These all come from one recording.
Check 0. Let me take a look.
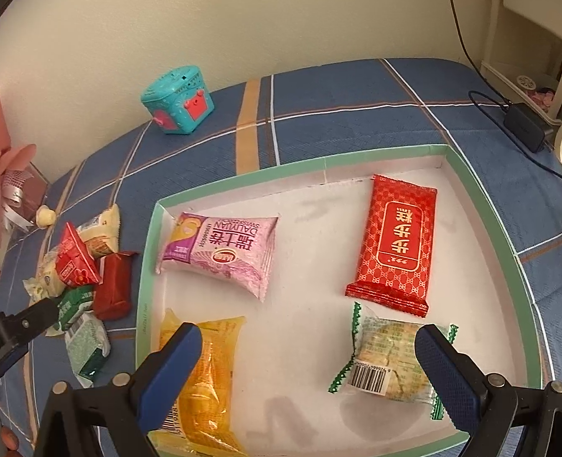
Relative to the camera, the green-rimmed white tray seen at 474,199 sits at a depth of 171 millimeters.
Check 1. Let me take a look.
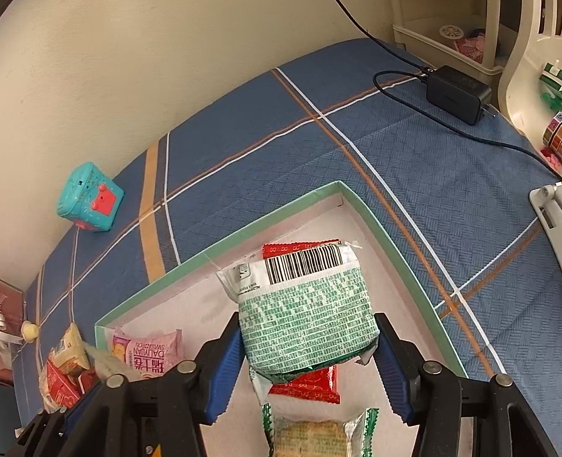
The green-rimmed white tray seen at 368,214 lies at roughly 167 millimeters from the camera.
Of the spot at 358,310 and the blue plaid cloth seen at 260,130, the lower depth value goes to the spot at 358,310.
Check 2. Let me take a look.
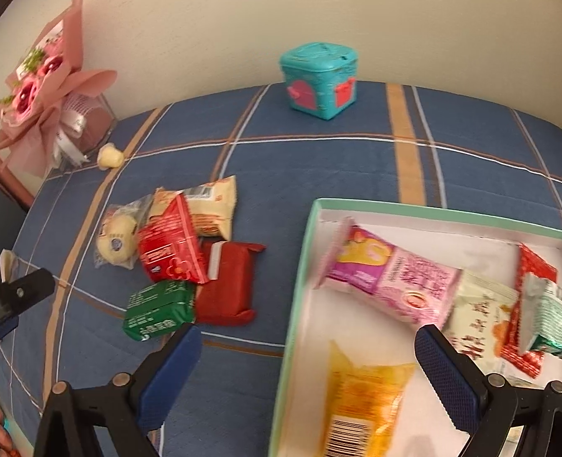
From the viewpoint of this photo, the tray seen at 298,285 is 173 millimeters away.
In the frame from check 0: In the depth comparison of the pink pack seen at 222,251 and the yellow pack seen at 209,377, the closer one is the yellow pack.
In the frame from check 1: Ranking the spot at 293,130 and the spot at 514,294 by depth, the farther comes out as the spot at 293,130.
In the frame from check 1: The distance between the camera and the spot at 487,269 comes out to 143 millimeters.
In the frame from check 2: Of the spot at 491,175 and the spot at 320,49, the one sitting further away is the spot at 320,49.
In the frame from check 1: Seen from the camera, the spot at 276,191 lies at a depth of 234 millimeters.
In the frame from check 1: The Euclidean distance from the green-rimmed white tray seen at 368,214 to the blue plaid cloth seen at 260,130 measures 177 millimeters.
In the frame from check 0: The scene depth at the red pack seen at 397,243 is 175 millimeters.
